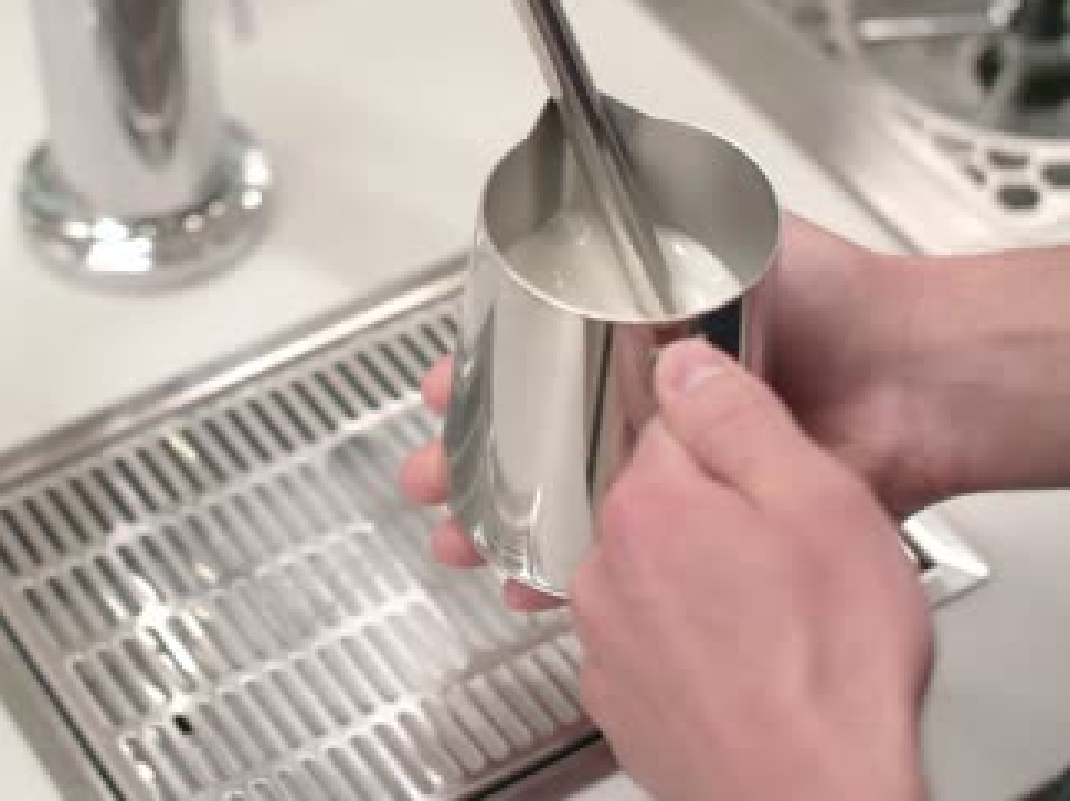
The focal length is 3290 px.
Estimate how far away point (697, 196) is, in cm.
72.6
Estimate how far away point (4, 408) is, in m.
0.887
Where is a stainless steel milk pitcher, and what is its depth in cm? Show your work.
Location: (584, 332)
Opposite edges: (485, 557), (684, 127)
Size in the image = sqrt((684 - 485)^2 + (557 - 127)^2) = 474 px
Actual size: about 10.4 cm
Depth = focal length * actual size / size in the image = 3290 * 10.4 / 474 = 72.2 cm
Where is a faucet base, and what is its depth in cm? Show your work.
Location: (150, 236)
Opposite edges: (34, 236), (266, 213)
Size in the image = sqrt((266 - 34)^2 + (236 - 213)^2) = 233 px
Actual size: about 6.5 cm
Depth = focal length * actual size / size in the image = 3290 * 6.5 / 233 = 91.8 cm
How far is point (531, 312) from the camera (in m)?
0.700
